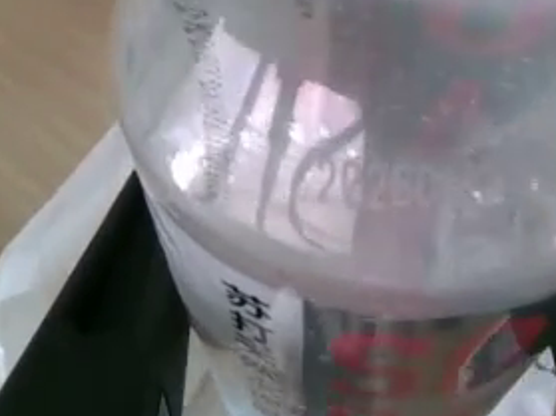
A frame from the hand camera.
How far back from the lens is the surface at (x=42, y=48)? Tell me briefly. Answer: Roughly 51.2 cm.
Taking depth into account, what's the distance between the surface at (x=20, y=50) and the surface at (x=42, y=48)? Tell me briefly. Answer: Roughly 2.1 cm.
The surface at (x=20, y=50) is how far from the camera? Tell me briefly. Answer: Roughly 51.8 cm from the viewpoint.
